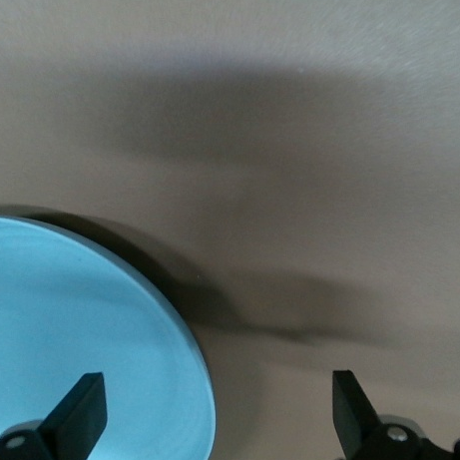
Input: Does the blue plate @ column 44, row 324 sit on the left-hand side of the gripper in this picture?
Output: Yep.
